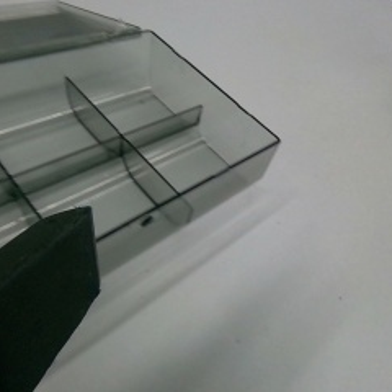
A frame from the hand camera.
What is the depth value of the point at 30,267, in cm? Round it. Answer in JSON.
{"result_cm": 7}

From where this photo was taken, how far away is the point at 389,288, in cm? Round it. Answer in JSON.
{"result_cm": 20}

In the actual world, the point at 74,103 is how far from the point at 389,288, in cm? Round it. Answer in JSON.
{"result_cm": 22}

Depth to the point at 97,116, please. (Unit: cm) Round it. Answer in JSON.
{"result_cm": 21}

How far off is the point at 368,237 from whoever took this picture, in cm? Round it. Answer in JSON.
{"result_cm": 22}

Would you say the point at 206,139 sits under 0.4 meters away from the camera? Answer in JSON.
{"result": true}

